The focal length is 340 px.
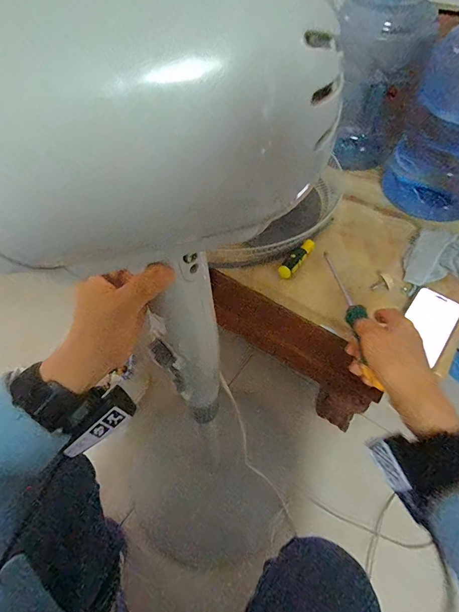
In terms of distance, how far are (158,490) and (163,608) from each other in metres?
0.23

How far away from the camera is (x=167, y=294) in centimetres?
25.8

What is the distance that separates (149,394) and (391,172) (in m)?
0.78

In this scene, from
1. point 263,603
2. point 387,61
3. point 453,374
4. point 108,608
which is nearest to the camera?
point 263,603

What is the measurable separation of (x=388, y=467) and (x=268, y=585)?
22.8 cm

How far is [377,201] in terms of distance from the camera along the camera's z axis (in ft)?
2.40

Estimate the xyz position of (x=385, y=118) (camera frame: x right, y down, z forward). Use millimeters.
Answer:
(327, -393, 714)

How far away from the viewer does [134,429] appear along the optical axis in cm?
87.6

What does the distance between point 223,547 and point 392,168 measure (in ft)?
3.02

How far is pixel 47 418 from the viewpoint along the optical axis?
0.892 ft

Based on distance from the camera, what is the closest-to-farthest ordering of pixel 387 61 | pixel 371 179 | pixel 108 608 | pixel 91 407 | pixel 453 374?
pixel 91 407 < pixel 108 608 < pixel 387 61 < pixel 371 179 < pixel 453 374

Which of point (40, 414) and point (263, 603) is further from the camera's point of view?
point (263, 603)

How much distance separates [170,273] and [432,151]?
2.203ft

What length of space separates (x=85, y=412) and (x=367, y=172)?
768 mm

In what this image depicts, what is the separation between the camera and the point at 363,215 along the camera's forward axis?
69.9cm

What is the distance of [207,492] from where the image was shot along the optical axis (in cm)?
84.3

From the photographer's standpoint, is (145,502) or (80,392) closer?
(80,392)

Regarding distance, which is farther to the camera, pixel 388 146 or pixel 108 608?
pixel 388 146

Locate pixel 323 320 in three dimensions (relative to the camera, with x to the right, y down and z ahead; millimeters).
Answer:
(155, 25, 565)

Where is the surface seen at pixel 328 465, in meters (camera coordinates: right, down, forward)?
(0.257, 0.413, 0.887)

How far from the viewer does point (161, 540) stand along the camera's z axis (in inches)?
31.30

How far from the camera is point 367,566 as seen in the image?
72.6 cm

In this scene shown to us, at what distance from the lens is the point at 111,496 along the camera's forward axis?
826 millimetres
